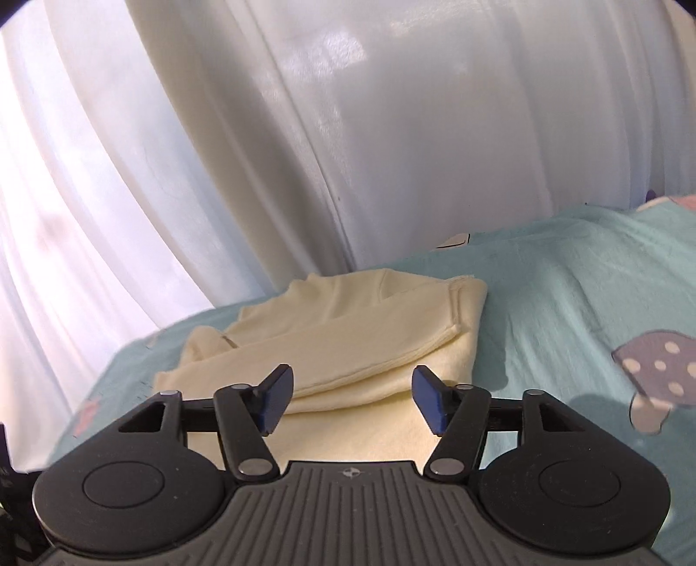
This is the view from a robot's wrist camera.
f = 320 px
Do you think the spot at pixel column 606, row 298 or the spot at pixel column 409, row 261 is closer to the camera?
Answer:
the spot at pixel column 606, row 298
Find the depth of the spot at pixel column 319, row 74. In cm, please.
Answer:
around 38 cm
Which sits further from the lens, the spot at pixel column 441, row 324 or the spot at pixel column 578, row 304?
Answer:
the spot at pixel column 441, row 324
